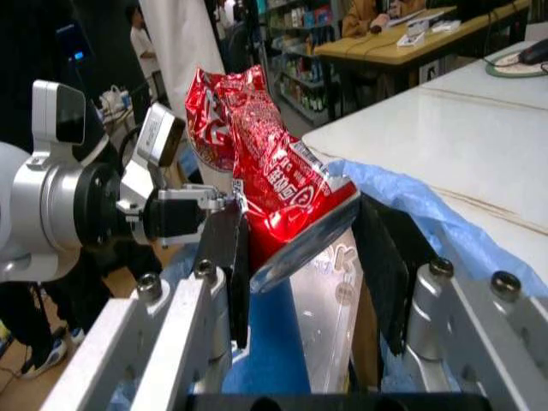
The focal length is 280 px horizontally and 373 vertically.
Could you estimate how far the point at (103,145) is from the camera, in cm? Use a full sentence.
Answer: Relative to the camera, the point at (103,145) sits at a depth of 115.2 cm.
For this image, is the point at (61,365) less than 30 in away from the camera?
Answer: No
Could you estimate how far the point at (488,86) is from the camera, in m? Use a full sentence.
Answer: The estimated depth of the point at (488,86) from the camera is 0.747 m.
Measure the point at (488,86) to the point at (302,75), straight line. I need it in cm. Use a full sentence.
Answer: The straight-line distance between the point at (488,86) and the point at (302,75) is 275.7 cm.
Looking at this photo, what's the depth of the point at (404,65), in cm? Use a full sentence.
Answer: Looking through the camera, the point at (404,65) is about 133.1 cm away.
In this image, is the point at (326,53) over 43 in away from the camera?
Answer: Yes
